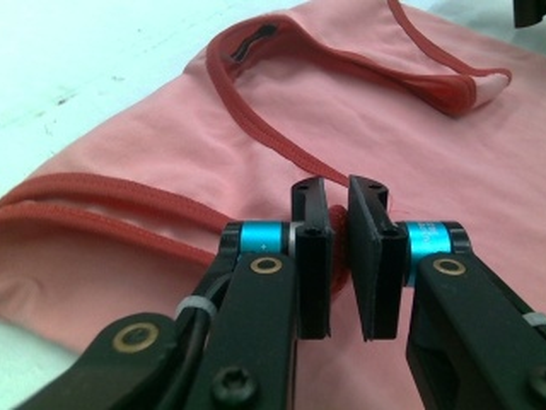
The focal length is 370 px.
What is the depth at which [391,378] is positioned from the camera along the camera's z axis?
9.7 cm

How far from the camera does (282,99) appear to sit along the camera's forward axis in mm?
202

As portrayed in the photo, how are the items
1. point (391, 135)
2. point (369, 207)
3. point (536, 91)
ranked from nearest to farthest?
point (369, 207), point (391, 135), point (536, 91)

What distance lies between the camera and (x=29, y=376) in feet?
0.37

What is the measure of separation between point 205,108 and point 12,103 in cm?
9.7

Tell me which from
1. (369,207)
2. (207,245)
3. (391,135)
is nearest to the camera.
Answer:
(369,207)

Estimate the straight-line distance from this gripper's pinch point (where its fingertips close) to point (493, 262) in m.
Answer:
0.08

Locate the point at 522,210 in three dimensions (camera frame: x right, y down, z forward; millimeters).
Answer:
(117, 3, 163)

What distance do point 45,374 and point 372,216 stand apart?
0.329 feet

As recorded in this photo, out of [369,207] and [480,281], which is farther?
[369,207]

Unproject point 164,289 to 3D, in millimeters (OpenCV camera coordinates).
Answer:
(-32, 25, 113)

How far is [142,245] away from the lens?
0.378 ft

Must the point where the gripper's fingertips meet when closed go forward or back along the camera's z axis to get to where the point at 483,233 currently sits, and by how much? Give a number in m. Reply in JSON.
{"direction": "forward", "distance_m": 0.042}

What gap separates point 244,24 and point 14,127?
0.12m

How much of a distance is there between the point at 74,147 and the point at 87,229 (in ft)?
0.24

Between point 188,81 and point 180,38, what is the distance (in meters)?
0.07

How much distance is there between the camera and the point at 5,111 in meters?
0.19

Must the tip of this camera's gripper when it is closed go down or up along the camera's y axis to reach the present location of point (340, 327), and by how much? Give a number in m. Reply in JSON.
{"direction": "down", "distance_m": 0.029}

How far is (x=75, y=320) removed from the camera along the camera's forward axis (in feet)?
0.34

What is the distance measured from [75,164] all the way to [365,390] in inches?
5.61

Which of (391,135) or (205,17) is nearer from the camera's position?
(391,135)

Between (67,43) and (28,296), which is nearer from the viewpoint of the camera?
(28,296)

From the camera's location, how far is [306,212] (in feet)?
0.30

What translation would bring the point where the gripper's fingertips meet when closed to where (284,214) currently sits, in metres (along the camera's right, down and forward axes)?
(-0.015, -0.003, 0.038)

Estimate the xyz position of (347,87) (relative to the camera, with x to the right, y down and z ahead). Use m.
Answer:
(0.044, -0.069, 0.213)

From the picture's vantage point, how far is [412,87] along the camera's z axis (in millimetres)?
213

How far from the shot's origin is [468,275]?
67 mm
